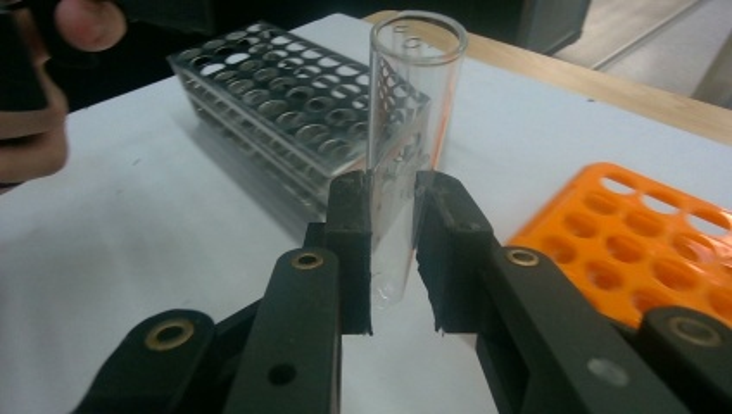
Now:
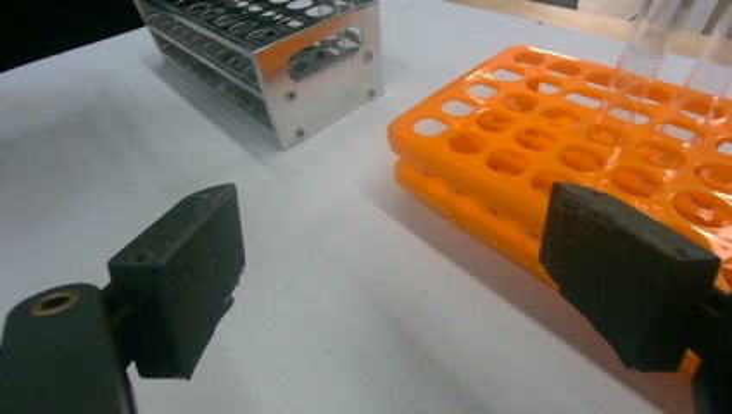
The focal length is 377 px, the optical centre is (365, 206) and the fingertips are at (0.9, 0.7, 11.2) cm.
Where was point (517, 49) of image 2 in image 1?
[603, 167]
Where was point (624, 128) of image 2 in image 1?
out of view
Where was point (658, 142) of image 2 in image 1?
out of view
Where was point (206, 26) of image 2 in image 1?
[269, 125]
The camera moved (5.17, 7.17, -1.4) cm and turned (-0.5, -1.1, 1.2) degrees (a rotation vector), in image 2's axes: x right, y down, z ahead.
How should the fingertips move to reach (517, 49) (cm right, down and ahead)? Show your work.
Match in image 1: (603, 167)
Lens distortion: small
Without the rotation = (603, 167) rotated by (0.5, 1.1, -1.2) degrees = (613, 158)
Shift in y = 158 - 49 = 109 px
Pixels from centre = 158 - 206 = -48 px
Depth = (focal length * move down - pixels from centre * move ahead) / shift = (377 * 7.17 - (-48) * (-1.4)) / 109 = (2703.09 - 67.2) / 109 = 2635.89 / 109 = 24.2 cm
Right of the camera: about 9.8 cm
Down from the camera: about -10.2 cm
Offset = (right, down, depth) - fingertips = (9.8, -10.2, 24.2) - (0.9, 0.7, 11.2) = (8.9, -10.9, 13.0) cm
Would closing now pinch that exact spot? no
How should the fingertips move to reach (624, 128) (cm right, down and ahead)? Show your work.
Match in image 1: out of view, so can't triangulate
Depth: about 17.2 cm
Right of the camera = (x - centre x) * depth / focal length = (624 - 365) * 17.2 / 377 = 11.8 cm
Down from the camera = (y - centre y) * depth / focal length = (128 - 206) * 17.2 / 377 = -3.6 cm
Offset = (right, down, depth) - fingertips = (11.8, -3.6, 17.2) - (0.9, 0.7, 11.2) = (10.9, -4.3, 6.0) cm
Would closing now pinch that exact spot? no
